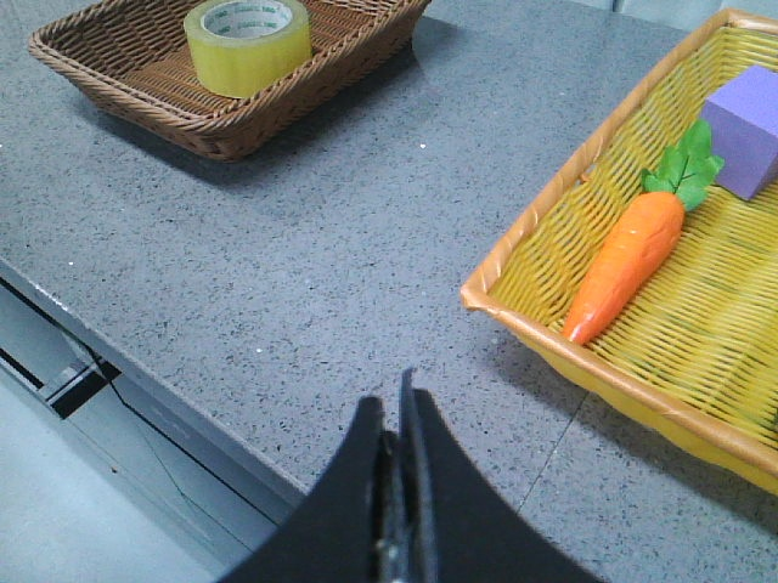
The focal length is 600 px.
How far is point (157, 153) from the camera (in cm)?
51.2
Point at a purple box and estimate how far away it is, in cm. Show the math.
Pixel: (742, 112)
Opposite edges: (739, 75), (739, 196)
Size in pixels = 196 - 75 = 121 px
True size ≈ 8.5 cm
Depth = focal length * true size / size in pixels = 600 * 8.5 / 121 = 42.1 cm
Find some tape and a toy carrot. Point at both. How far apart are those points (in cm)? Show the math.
Tape: at (247, 43), depth ≈ 50.7 cm
Toy carrot: at (641, 239), depth ≈ 37.3 cm
Offset across the image ≈ 32.5 cm
Depth offset = 50.7 - 37.3 = 13.4 cm
Distance = sqrt(offset across the image^2 + depth offset^2) = sqrt(32.5^2 + 13.4^2) = 35.2 cm
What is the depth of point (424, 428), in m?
0.096
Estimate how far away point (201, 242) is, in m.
0.438
